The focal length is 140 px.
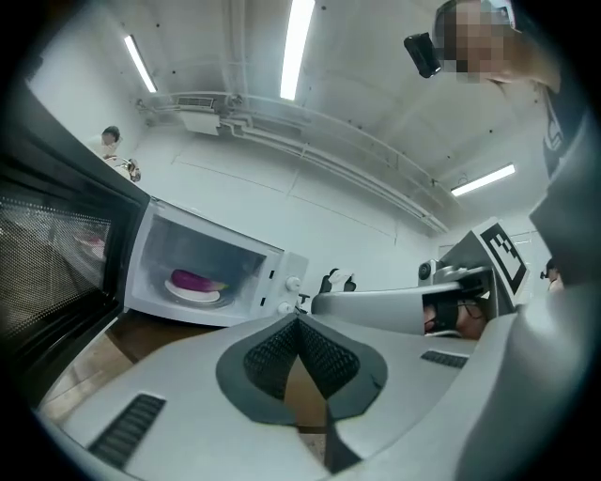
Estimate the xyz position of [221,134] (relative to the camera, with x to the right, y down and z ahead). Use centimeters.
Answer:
(-164.4, -219.8, 230.4)

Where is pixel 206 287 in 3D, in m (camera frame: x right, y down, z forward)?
(-0.257, 0.126, 0.335)

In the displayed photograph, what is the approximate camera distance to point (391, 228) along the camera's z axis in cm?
274.0

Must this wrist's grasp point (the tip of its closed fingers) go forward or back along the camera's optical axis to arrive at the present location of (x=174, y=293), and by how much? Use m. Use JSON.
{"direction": "forward", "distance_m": 0.147}

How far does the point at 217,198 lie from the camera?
222.6 centimetres

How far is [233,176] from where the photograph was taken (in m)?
2.32

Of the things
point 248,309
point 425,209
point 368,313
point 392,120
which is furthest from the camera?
point 425,209

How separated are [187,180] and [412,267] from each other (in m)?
5.03

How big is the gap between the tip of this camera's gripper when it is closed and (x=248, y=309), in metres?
0.31

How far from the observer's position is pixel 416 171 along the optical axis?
2333 mm

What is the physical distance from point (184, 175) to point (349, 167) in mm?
3054

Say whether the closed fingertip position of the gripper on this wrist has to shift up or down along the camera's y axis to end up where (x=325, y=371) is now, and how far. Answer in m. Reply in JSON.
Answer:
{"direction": "down", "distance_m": 0.025}

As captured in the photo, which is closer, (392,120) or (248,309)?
(248,309)

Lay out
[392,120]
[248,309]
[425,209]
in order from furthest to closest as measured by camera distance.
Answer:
[425,209] > [392,120] > [248,309]

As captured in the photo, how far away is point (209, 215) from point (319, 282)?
85.92 inches

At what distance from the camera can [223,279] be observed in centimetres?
49.0

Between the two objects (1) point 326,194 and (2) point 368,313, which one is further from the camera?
(1) point 326,194

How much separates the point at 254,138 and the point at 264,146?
1.551 feet

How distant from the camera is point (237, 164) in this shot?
2363 millimetres

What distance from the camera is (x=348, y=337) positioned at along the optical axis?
6.7cm

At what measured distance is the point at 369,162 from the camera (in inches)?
97.65

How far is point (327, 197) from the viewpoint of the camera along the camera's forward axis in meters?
2.56

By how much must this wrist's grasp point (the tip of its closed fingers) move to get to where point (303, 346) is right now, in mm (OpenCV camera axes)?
(-6, 24, -19)

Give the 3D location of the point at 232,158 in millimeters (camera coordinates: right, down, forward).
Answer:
(-1318, -1598, 2363)

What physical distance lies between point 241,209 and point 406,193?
10.877 ft

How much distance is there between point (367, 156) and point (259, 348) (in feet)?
10.35
